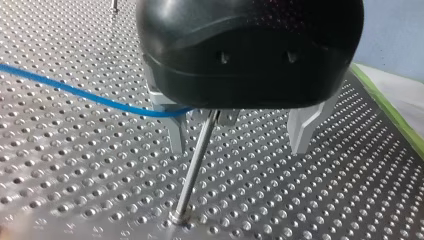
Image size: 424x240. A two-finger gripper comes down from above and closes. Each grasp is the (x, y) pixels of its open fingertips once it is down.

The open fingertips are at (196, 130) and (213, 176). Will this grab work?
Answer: Yes

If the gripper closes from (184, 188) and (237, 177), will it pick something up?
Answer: No

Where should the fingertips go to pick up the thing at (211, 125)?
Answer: [[196, 136], [214, 166]]

